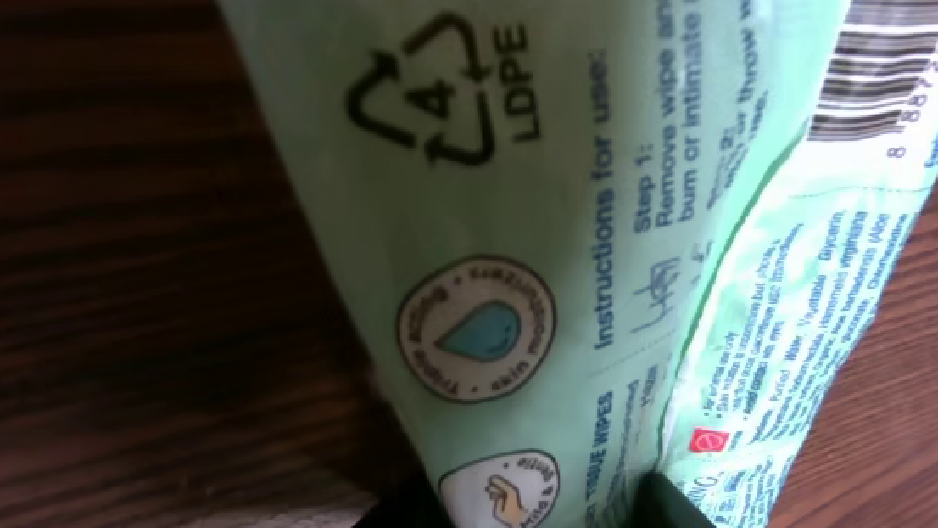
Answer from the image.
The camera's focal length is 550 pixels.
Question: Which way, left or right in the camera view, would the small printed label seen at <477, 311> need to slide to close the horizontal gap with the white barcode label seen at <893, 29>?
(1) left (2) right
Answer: (2) right

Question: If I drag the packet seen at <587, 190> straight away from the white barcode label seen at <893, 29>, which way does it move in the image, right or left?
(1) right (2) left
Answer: (2) left

